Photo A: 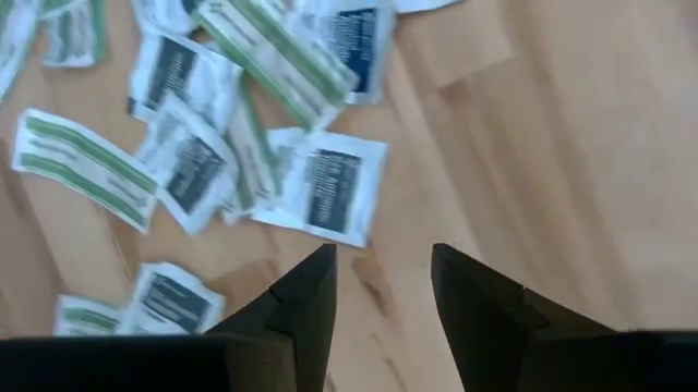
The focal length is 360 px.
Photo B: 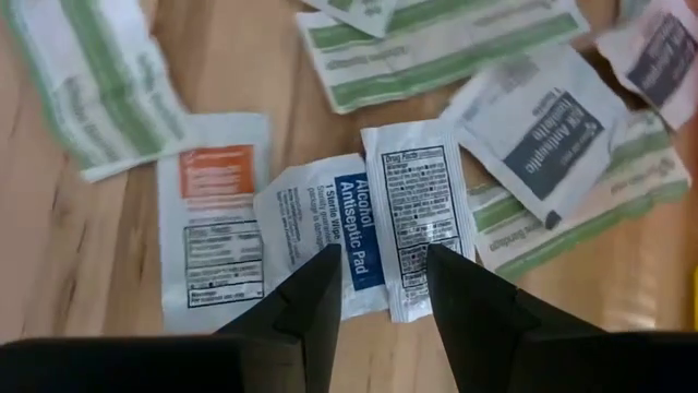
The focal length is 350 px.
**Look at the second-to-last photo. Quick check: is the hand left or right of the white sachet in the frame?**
right

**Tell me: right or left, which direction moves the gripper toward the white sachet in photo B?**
right

